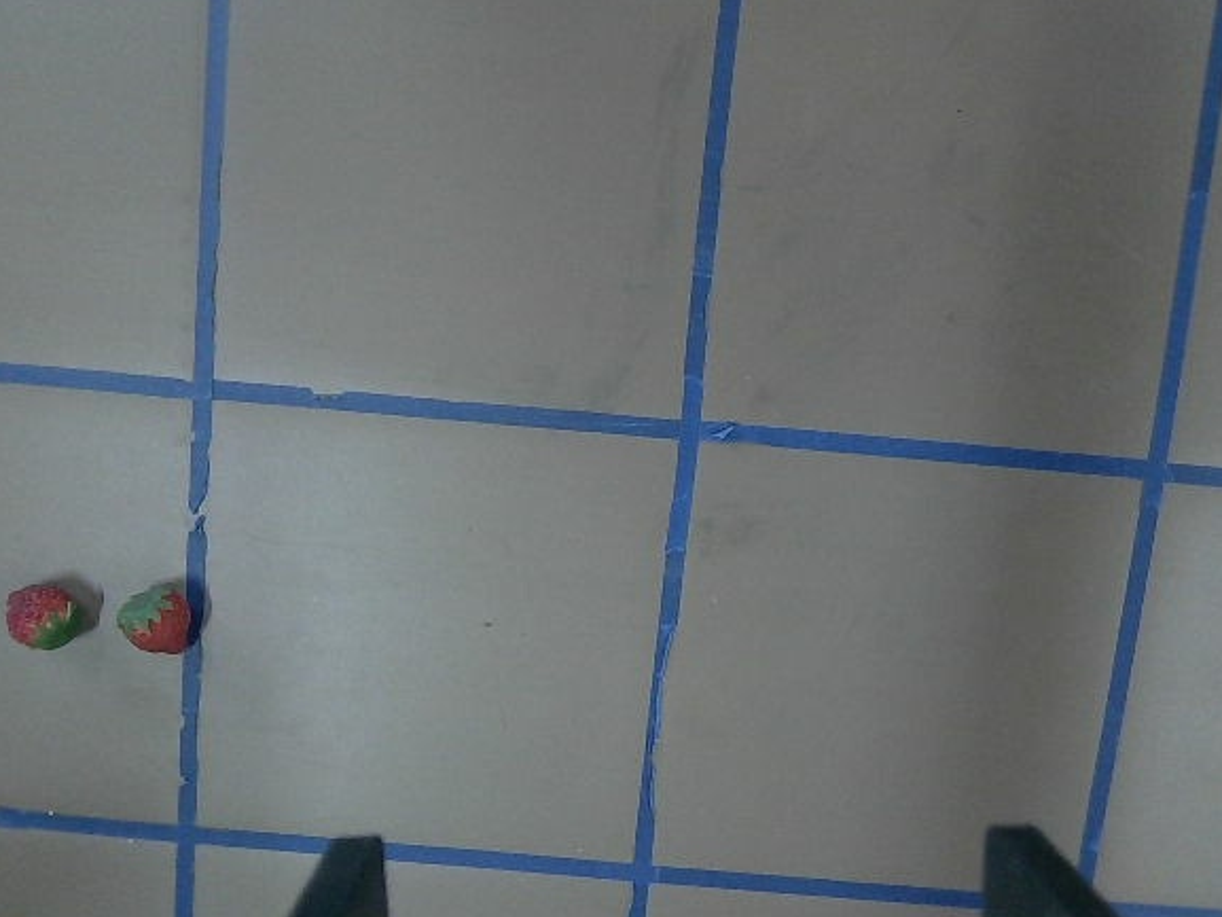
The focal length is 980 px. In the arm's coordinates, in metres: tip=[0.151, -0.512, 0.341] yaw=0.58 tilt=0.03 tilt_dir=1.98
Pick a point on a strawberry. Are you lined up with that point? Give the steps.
Strawberry: at (157, 615)
Where the gripper would land: (632, 564)
Gap right in the picture ≈ -0.233 m
Gap up in the picture ≈ -0.016 m
Picture right, in the arm's axes = (cos(yaw), sin(yaw)) = (cos(0.58), sin(0.58)) = (0.836, 0.548)
Picture up, in the arm's axes = (-sin(yaw), cos(yaw)) = (-0.548, 0.836)
Move = gap right × picture right + gap up × picture up = -0.233 × (0.836, 0.548) + (-0.016) × (-0.548, 0.836) = (-0.186, -0.141) m
Target = tip + move = (0.151, -0.512) + (-0.186, -0.141) = (-0.035, -0.653) m
Distance to move = √((-0.186)² + (-0.141)²) = 0.233 m
Lined up (within 0.02 m)? 0.233 ≥ 0.02, so no
